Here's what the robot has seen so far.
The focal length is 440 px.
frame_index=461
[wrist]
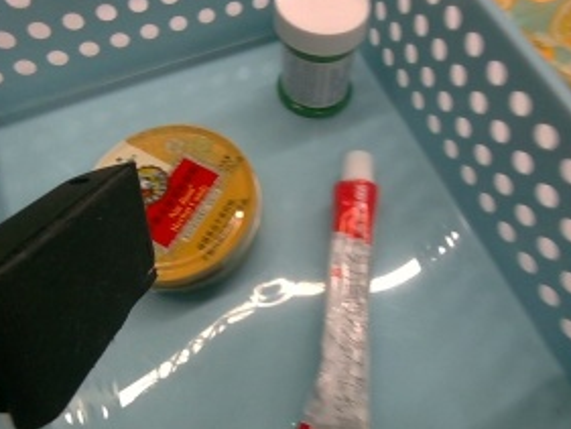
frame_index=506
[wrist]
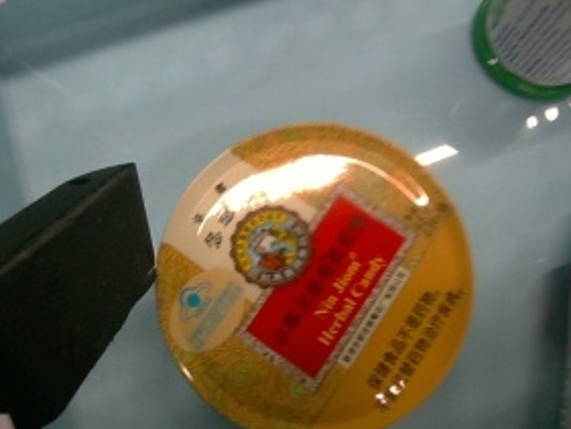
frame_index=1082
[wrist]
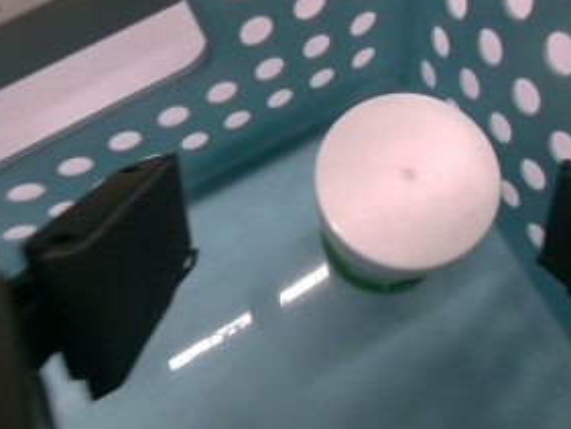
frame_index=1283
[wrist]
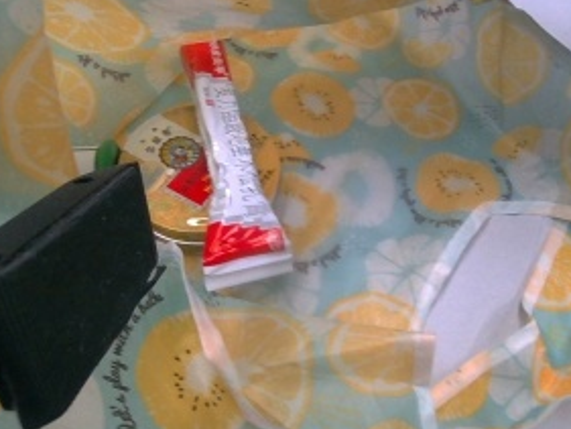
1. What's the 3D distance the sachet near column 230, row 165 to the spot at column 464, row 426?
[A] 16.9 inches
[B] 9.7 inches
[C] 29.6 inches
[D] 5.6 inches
D
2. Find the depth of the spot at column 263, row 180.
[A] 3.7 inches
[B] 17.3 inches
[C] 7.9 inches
C
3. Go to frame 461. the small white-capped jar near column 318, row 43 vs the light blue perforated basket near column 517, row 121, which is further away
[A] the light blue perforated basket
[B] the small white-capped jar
B
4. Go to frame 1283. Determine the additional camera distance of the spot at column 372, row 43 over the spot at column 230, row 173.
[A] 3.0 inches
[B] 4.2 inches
B
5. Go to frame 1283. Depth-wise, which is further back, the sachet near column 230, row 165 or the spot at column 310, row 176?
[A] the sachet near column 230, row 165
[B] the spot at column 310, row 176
B
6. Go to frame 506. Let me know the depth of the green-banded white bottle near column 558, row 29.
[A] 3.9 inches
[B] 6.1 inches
A
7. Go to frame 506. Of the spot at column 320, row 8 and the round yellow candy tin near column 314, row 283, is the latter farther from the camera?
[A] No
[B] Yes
A
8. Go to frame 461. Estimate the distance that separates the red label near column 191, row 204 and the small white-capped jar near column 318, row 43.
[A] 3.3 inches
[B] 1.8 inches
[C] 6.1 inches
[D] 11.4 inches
A
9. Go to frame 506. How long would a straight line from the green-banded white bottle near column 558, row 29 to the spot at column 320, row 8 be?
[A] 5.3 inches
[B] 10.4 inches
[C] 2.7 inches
C
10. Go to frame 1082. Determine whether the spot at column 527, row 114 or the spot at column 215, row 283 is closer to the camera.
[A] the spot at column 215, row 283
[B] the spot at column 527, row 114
B
